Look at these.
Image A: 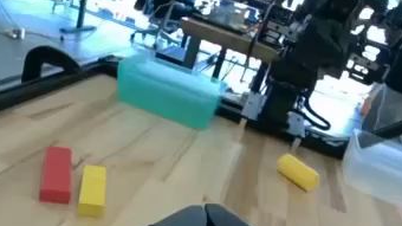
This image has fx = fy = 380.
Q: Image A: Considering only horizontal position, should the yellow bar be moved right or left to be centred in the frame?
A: Right
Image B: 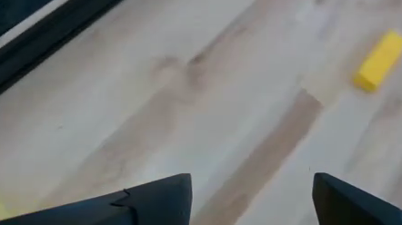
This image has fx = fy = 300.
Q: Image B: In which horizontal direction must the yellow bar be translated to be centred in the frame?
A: Left
